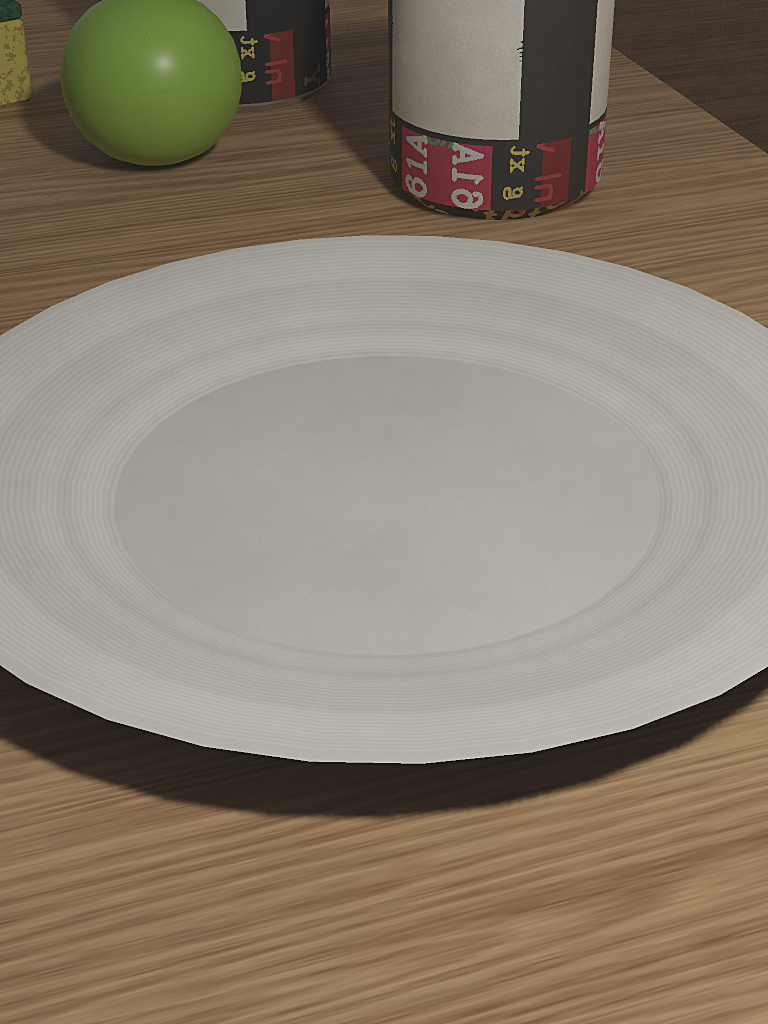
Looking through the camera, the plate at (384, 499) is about 39.2 cm away.
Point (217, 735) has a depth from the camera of 29.9 cm.
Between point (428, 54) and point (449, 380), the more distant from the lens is point (428, 54).
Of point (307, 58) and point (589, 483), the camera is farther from point (307, 58).
